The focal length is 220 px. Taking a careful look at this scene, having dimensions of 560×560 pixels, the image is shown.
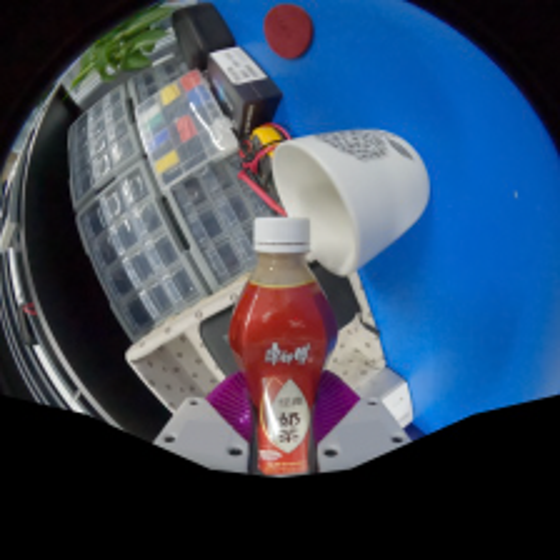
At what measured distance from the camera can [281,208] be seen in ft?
0.938

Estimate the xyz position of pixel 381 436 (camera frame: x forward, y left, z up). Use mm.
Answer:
(61, -39, -61)

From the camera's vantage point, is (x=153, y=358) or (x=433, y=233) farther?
(x=153, y=358)

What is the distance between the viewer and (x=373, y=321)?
314 millimetres

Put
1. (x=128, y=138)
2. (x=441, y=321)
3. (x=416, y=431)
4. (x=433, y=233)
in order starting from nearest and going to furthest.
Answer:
(x=433, y=233) → (x=441, y=321) → (x=128, y=138) → (x=416, y=431)

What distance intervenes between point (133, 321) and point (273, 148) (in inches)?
13.81

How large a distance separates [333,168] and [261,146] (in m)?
0.213

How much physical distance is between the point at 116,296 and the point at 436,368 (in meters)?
0.497

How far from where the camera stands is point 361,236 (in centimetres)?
9.4

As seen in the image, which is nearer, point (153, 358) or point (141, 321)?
point (153, 358)

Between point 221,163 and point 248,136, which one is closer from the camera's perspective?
point 248,136

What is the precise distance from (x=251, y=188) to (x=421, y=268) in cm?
27.8

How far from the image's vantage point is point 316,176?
148 mm

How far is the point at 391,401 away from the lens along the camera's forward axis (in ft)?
0.944

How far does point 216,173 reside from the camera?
1.039ft

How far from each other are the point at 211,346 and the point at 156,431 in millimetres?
260

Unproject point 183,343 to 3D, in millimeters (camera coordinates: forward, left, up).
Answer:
(327, 162, -108)

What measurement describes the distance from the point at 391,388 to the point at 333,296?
19.1 cm

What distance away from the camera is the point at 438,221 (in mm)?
126

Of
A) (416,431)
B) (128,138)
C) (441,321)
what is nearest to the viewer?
(441,321)

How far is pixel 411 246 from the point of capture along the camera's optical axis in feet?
0.556

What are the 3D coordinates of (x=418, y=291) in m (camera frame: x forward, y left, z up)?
(0.187, -0.137, -0.012)

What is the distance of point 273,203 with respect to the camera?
11.28 inches
